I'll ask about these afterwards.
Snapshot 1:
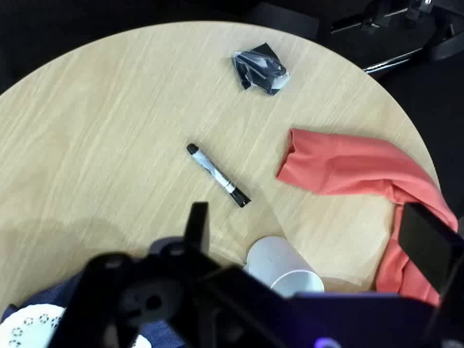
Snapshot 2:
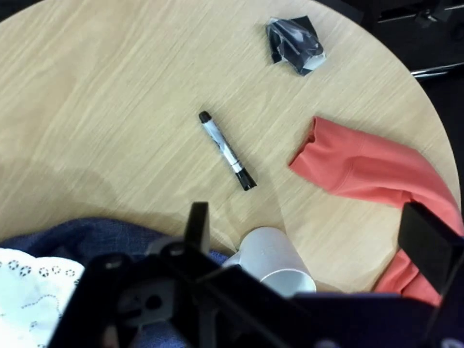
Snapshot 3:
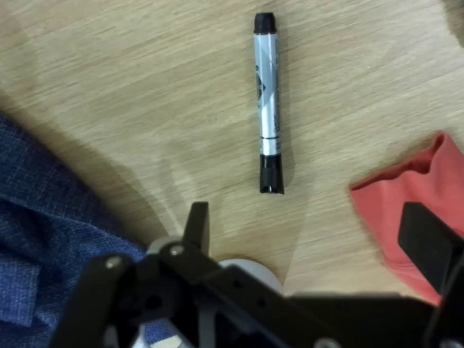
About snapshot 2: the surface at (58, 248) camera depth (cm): 48.8
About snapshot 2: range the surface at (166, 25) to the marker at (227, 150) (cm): 17.8
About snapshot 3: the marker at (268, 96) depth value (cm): 25.1
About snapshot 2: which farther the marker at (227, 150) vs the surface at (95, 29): marker at (227, 150)
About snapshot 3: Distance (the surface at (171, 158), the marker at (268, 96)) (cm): 9.3
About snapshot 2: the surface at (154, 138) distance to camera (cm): 49.0
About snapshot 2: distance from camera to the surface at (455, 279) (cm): 9.2
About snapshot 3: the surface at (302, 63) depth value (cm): 25.5
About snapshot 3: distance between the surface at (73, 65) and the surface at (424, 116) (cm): 26.4
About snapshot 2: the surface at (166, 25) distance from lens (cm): 44.4
